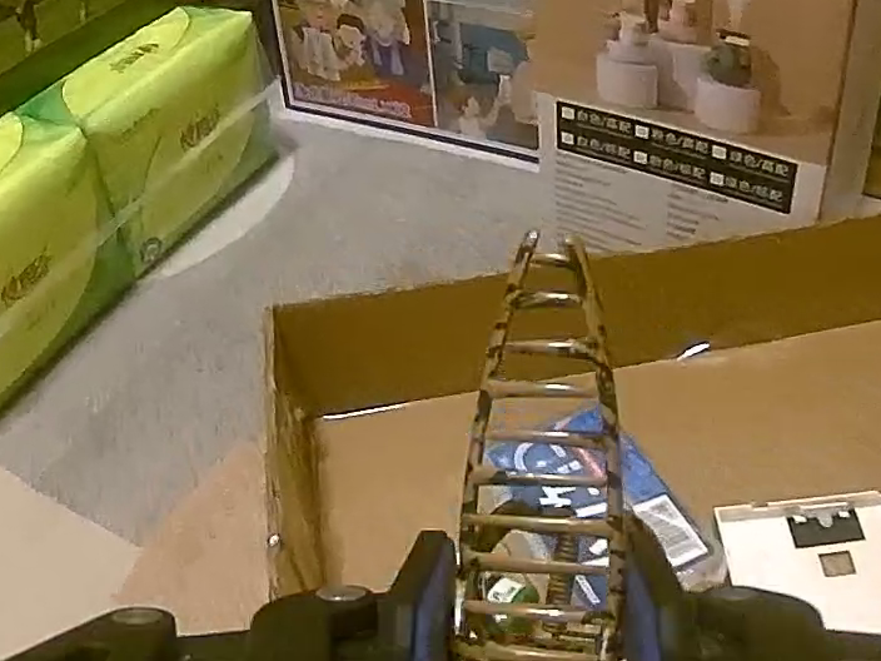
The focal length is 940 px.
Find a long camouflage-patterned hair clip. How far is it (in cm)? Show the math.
Position in the image: (539, 408)
Edge pixels: (458, 516), (624, 531)
Apparent span = √((624 - 458)² + (531 - 516)²) = 167 px
True span ≈ 2.4 cm
Depth = focal length × true span / apparent span = 940 × 2.4 / 167 = 13.5 cm
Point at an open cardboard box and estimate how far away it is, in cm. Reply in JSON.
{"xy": [753, 286], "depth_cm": 38.1}
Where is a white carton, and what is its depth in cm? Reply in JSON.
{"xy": [718, 30], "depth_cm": 33.8}
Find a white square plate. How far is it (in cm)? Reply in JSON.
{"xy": [840, 550], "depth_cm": 32.4}
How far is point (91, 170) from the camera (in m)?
0.40
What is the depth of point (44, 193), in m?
0.37
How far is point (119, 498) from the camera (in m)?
0.35
